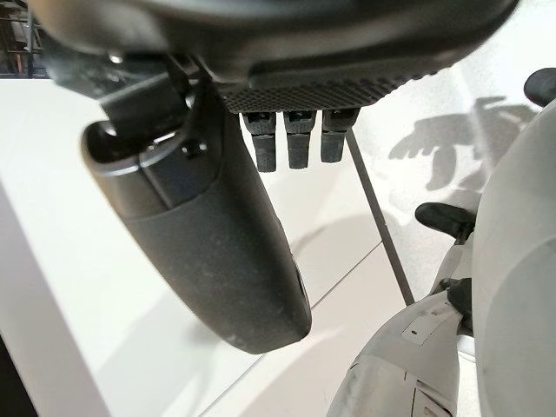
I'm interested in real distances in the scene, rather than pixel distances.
How far is the spot at pixel [307, 354] away from the spot at pixel [220, 331]? Tell me briefly.
=> 433mm or so.
Let me know whether the spot at pixel [248, 228] is farther from the camera than 30mm. (Y/N)
=> Y.
Compute the norm of the vector from the spot at pixel [202, 274] to the spot at pixel [76, 291]. Tell me briefly.
=> Roughly 286mm in a straight line.
The spot at pixel [202, 274] closer than 38mm to the lens? (Y/N)
=> N.
Which one's nearer, the spot at pixel [76, 291] or the spot at pixel [220, 331]? Answer in a sentence.
=> It's the spot at pixel [220, 331].
